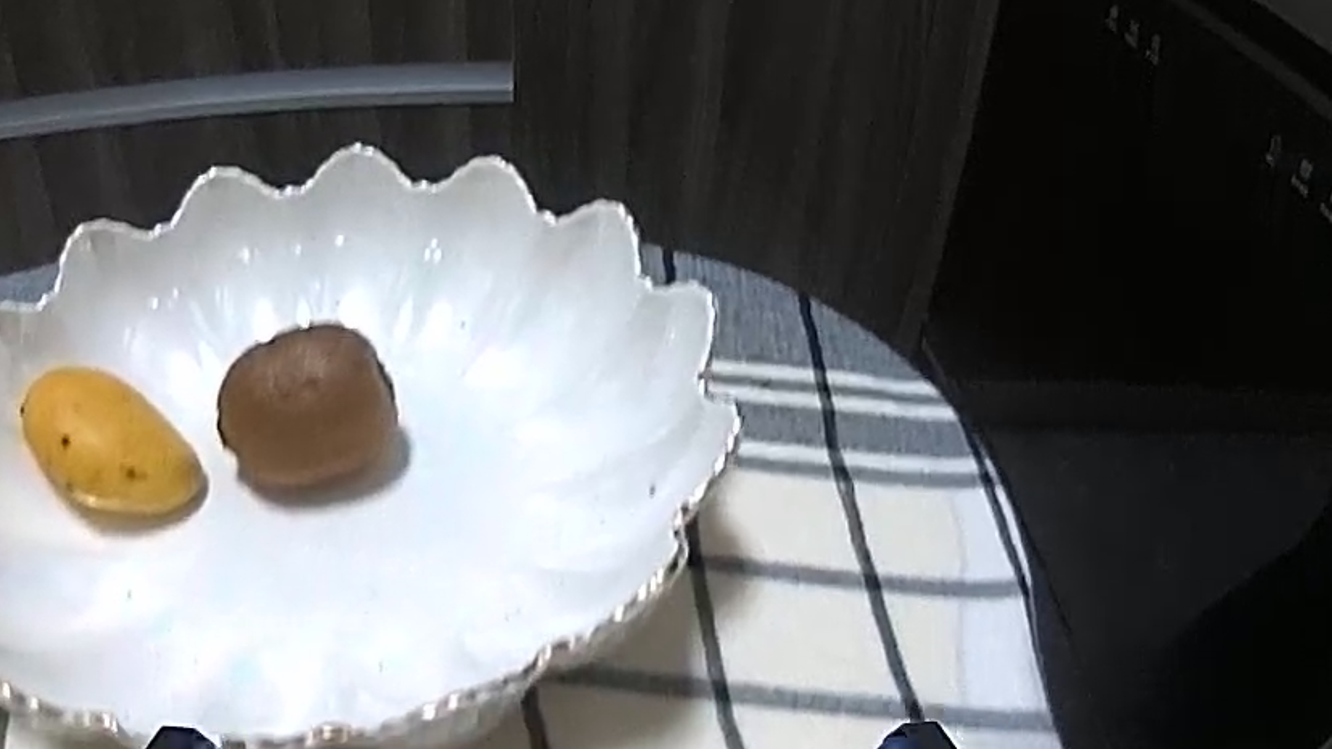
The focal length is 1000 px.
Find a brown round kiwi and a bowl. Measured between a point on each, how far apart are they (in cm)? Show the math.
Brown round kiwi: pixel (303, 401), depth ≈ 33.2 cm
Bowl: pixel (392, 612), depth ≈ 32.3 cm
Difference in the image plane ≈ 7.7 cm
Depth difference = 33.2 − 32.3 = 0.9 cm
Distance = √(difference in the image plane² + depth difference²) = √(7.7² + 0.9²) = 7.8 cm
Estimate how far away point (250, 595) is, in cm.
32.7
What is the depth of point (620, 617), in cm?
24.9
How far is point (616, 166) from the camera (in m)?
0.854
